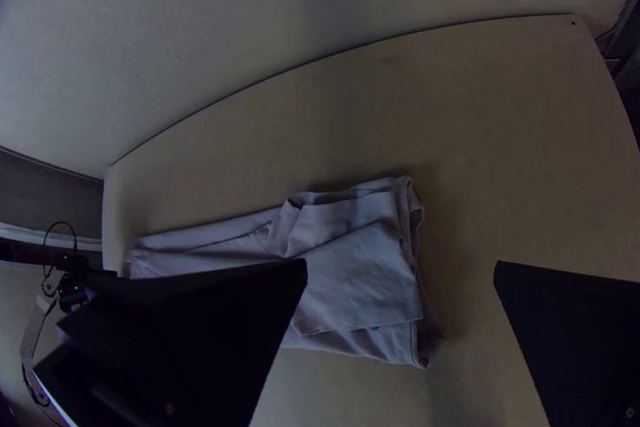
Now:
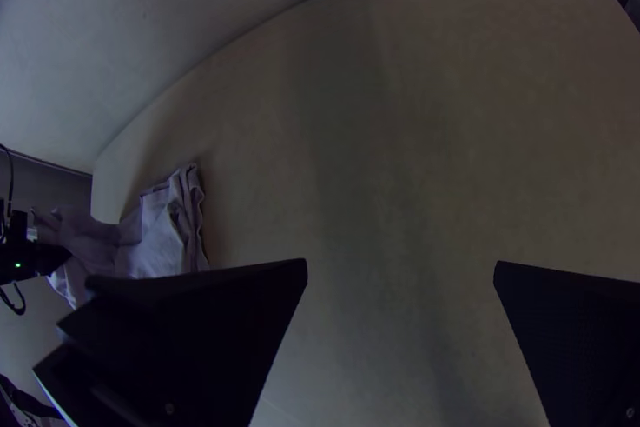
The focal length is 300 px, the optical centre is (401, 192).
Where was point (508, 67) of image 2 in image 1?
[505, 155]
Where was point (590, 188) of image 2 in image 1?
[558, 262]
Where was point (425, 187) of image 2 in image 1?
[428, 254]
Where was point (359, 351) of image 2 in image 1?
[370, 373]
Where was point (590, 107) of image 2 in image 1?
[569, 194]
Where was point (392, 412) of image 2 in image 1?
[393, 418]
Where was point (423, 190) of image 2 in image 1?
[426, 257]
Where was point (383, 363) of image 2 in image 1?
[388, 382]
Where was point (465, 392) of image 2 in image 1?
[449, 406]
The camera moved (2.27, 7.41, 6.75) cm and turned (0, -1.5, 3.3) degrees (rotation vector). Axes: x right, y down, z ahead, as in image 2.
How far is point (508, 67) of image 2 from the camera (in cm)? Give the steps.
Match in image 1: (505, 155)
Lens distortion: too large to triangulate
Depth ~ 26.9 cm
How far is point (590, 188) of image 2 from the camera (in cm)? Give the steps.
Match in image 1: (558, 262)
Lens distortion: too large to triangulate
Depth ~ 23.3 cm
